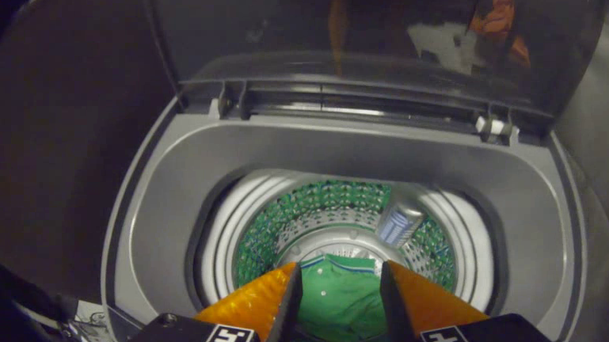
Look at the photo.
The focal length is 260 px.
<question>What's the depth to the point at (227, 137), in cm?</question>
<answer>21.1</answer>
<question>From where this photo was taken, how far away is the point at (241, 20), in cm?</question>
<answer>17.2</answer>
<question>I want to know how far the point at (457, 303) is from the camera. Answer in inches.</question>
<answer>3.3</answer>
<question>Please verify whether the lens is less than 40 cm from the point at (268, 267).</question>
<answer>Yes.</answer>
